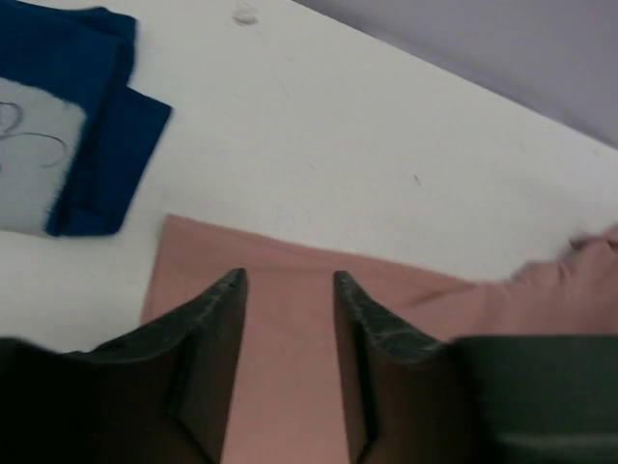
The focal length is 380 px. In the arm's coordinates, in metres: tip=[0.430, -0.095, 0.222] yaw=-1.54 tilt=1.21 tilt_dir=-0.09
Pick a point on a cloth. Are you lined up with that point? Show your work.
Cloth: at (80, 134)
Going straight down, the gripper lands at: (226, 321)
Error right in the image ~ -0.136 m
Error up in the image ~ 0.146 m
Image right, in the arm's axes = (cos(yaw), sin(yaw)) = (cos(-1.54), sin(-1.54)) = (0.031, -1.000)
Image up, in the arm's axes = (-sin(yaw), cos(yaw)) = (1.000, 0.031)
Move = error right * image right + error up * image up = -0.136 * (0.031, -1.000) + 0.146 * (1.000, 0.031) = (0.142, 0.141) m
New position = tip + move = (0.430, -0.095) + (0.142, 0.141) = (0.572, 0.046) m
Length of the move = sqrt(0.142**2 + 0.141**2) = 0.200 m
Lined up (within 0.02 m)? 0.200 >= 0.02, so no
